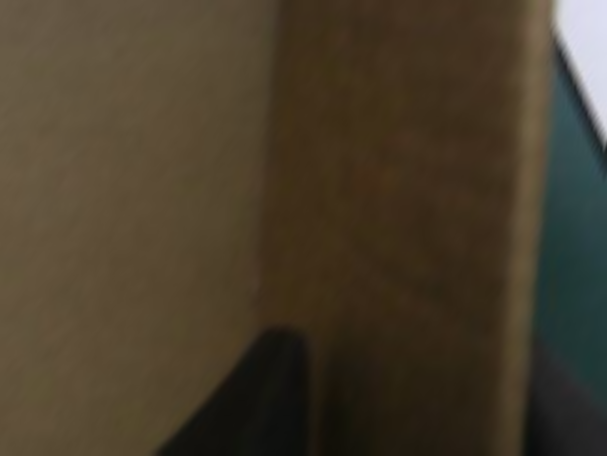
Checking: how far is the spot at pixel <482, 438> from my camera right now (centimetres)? 8.8 cm.
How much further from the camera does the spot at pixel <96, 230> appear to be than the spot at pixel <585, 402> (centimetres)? 8.9 cm.
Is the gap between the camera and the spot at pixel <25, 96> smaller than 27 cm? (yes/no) Yes.
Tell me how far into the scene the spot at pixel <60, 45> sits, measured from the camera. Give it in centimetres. 17.9 cm.
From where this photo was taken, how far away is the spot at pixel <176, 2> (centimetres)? 17.7 cm.
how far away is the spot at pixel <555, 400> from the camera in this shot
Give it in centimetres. 9.7 cm.
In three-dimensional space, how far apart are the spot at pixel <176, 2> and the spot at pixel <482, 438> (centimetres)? 11.6 cm.
